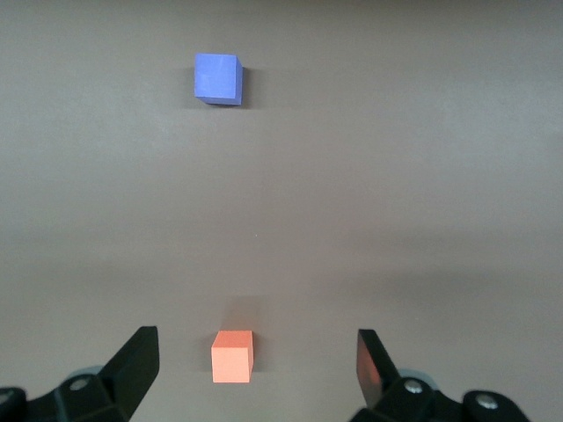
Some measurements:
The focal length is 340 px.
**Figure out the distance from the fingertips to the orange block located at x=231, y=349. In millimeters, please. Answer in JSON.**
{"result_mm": 433}

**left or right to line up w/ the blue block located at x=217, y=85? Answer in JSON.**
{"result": "left"}

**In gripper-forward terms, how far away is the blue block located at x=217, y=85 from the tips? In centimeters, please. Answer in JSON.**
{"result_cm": 35.0}

